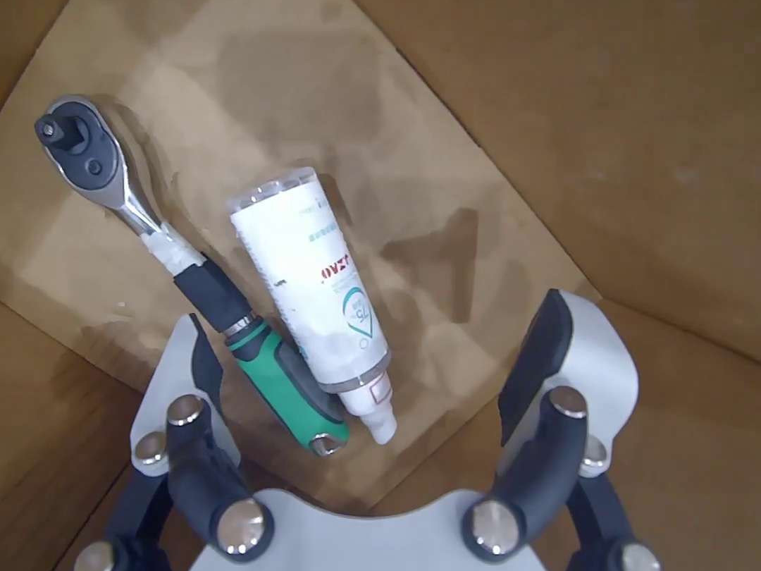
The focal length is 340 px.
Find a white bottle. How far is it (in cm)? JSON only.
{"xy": [286, 223], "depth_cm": 13.2}
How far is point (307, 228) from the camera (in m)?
0.136
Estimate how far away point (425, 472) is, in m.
0.216
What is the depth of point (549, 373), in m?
0.080
